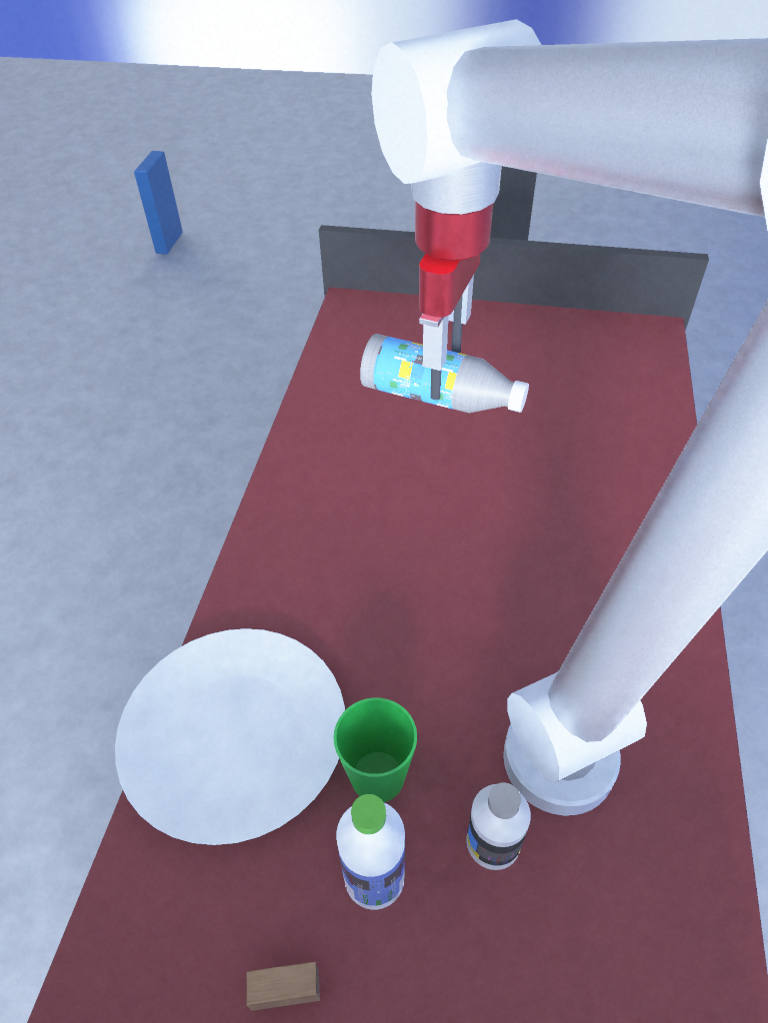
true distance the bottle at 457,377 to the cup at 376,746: 42.5 centimeters
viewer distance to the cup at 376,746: 87.0 centimeters
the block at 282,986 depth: 70.0 centimeters
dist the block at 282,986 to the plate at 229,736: 27.3 centimeters
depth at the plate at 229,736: 89.3 centimeters
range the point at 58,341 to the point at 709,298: 241.2 centimeters
